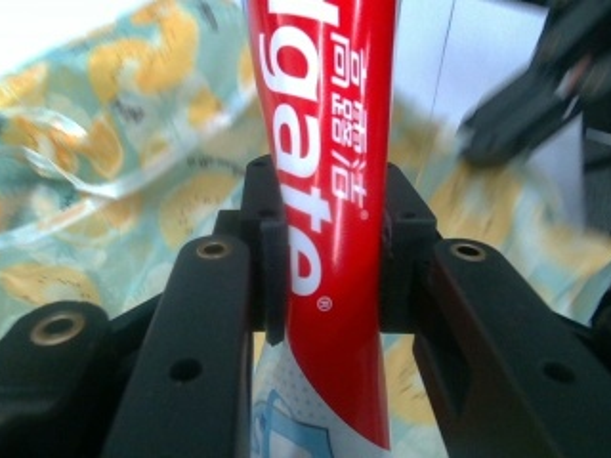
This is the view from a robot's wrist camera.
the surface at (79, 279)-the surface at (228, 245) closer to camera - The surface at (228, 245).
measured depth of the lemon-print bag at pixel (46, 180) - 22.1 cm.
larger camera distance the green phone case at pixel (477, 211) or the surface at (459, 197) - Not in frame.
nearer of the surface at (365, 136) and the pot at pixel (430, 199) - Can't see any pot.
